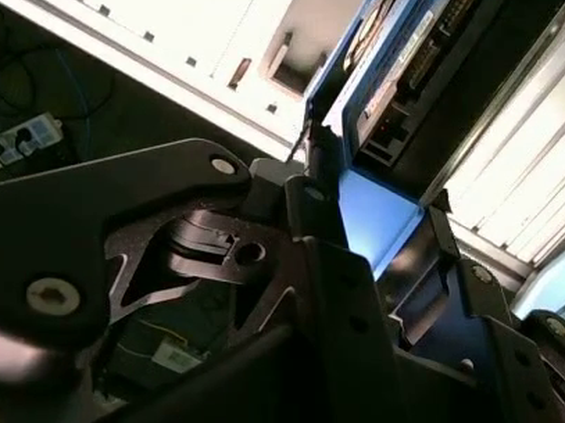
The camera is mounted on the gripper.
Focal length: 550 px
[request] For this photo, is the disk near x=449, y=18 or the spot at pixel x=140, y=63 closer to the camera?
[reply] The disk near x=449, y=18.
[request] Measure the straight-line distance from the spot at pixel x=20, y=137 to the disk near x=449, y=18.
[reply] 146.0 centimetres.
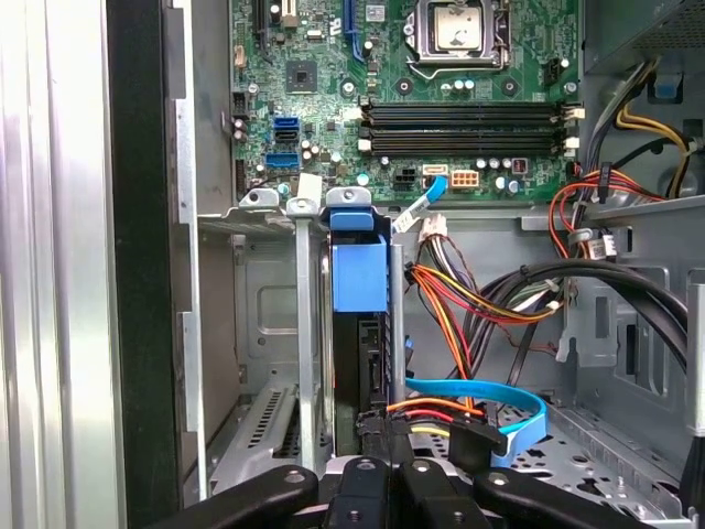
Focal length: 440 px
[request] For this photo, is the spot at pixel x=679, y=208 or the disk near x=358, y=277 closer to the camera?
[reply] The disk near x=358, y=277.
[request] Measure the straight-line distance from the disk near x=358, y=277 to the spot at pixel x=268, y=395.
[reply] 17.1 centimetres.
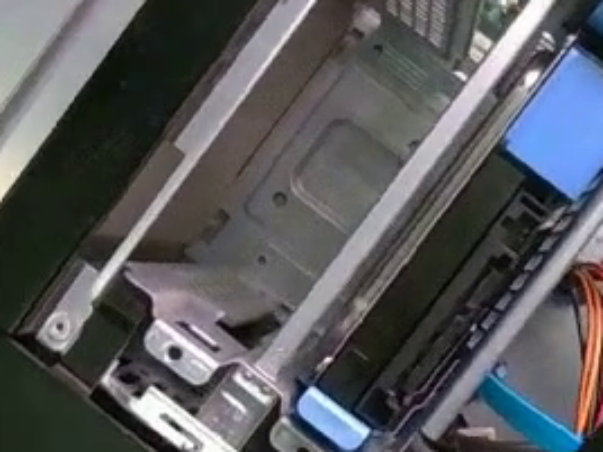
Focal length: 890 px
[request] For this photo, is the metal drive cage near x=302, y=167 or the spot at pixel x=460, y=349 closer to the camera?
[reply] The spot at pixel x=460, y=349.
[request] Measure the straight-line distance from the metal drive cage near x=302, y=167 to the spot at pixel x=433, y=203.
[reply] 15.6 centimetres.
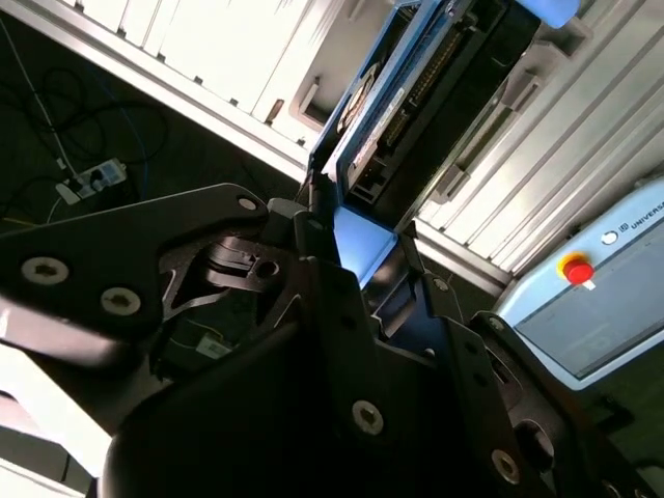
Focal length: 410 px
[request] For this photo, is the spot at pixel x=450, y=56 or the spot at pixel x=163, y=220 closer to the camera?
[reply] The spot at pixel x=163, y=220.
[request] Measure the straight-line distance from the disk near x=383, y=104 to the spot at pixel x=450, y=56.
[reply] 2.6 centimetres.
